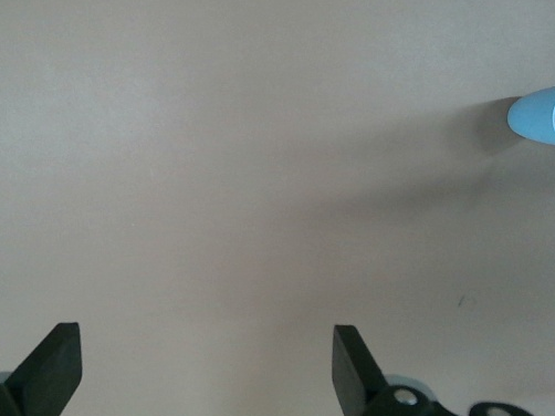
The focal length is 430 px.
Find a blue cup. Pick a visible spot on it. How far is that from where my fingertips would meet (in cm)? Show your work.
Where the fingertips would meet: at (206, 350), depth ≈ 16.4 cm
Blue cup: at (533, 112), depth ≈ 52.8 cm
Forward = object depth - fingertip depth = 52.8 - 16.4 = 36.4 cm
Right of the fingertips ≈ 38.3 cm
Down from the fingertips ≈ -15.7 cm
Distance = √(forward² + right² + down²) = √(36.4² + 38.3² + (-15.7)²) = 55.1 cm
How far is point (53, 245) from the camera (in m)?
0.628
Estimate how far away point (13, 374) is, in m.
0.117
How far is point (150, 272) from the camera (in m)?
0.634
